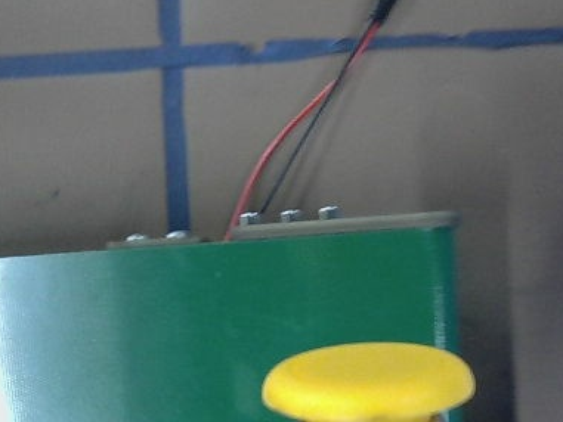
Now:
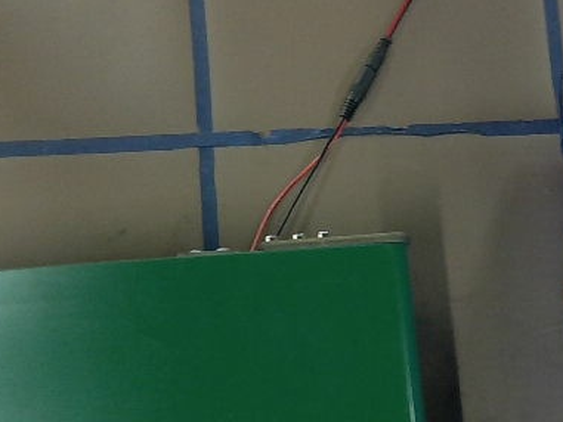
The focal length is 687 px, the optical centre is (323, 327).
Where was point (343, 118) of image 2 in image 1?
[372, 22]
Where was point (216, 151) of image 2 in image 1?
[186, 73]
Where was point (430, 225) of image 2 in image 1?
[490, 184]
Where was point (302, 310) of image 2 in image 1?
[289, 332]
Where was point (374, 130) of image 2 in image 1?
[416, 40]
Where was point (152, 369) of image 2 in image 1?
[75, 412]
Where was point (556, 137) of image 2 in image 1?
out of view
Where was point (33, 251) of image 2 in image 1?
out of view
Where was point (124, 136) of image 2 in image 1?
[57, 51]
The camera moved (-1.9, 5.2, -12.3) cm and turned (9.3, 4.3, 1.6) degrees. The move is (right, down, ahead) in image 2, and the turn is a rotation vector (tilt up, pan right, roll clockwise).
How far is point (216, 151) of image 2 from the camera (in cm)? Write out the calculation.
In image 1: (186, 73)
Lens distortion: small
Without the rotation = (186, 73) rotated by (-9.3, -4.3, -1.6) degrees = (133, 195)
Disparity in x = 133 - 216 = -83 px
Pixels from centre = 133 - 323 = -190 px
Depth = (focal length * move right - pixels from centre * move ahead) / disparity = (687 * (-1.9) - (-190) * (-12.3)) / (-83) = (-1305.3 - 2337) / (-83) = -3642.3 / (-83) = 43.9 cm
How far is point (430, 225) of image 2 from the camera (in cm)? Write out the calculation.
In image 1: (490, 184)
Lens distortion: small
Without the rotation = (490, 184) rotated by (-9.3, -4.3, -1.6) degrees = (431, 295)
Disparity in y = 295 - 225 = 70 px
Pixels from centre = 295 - 327 = -32 px
Depth = (focal length * move down - pixels from centre * move ahead) / disparity = (687 * 5.2 - (-32) * (-12.3)) / 70 = (3572.4 - 393.6) / 70 = 3178.8 / 70 = 45.4 cm
